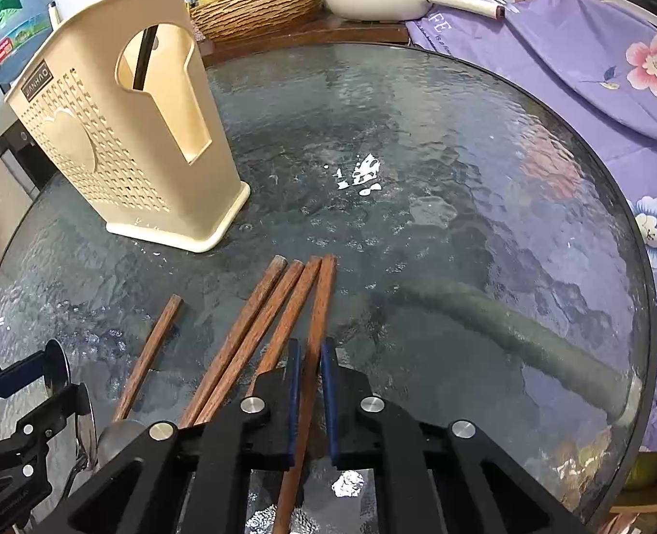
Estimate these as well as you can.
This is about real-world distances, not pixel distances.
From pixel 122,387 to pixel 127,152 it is 12.8 cm.
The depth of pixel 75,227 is 23.0 cm.
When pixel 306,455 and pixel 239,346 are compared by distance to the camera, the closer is pixel 306,455.
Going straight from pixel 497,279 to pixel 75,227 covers 37.4 cm.
